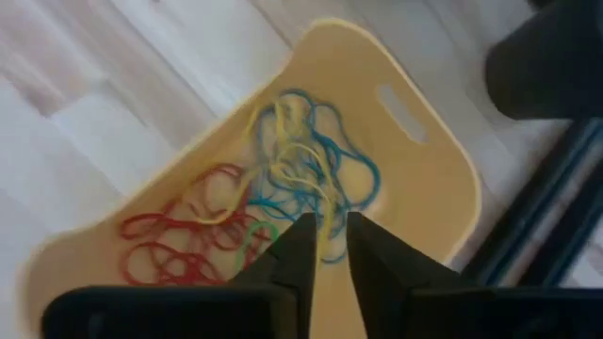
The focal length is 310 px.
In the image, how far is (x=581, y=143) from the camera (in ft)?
0.953

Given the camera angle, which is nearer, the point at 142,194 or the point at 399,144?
the point at 142,194

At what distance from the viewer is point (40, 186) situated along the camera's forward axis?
0.185m

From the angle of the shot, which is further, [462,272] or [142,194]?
[462,272]

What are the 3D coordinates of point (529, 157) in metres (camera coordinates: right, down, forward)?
(0.223, -0.015, 0.297)

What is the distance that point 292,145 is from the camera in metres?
0.226

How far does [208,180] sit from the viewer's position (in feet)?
0.689

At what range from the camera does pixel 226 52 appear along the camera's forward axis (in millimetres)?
221

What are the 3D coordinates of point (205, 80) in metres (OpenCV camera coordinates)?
(-0.069, -0.066, 0.216)

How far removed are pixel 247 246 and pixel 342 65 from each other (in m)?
0.136

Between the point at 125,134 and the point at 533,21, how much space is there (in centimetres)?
32.5

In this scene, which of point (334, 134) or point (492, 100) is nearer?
point (334, 134)

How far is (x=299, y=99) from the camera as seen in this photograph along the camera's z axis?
233 millimetres

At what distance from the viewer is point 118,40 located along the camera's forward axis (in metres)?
0.202

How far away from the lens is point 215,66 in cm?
21.8

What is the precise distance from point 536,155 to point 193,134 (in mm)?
321

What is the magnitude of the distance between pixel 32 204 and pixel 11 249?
0.090ft

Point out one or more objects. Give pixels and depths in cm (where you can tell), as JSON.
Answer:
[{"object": "bin", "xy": [414, 179], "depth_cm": 22.6}, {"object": "band", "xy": [282, 141]}, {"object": "strand", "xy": [326, 224]}]
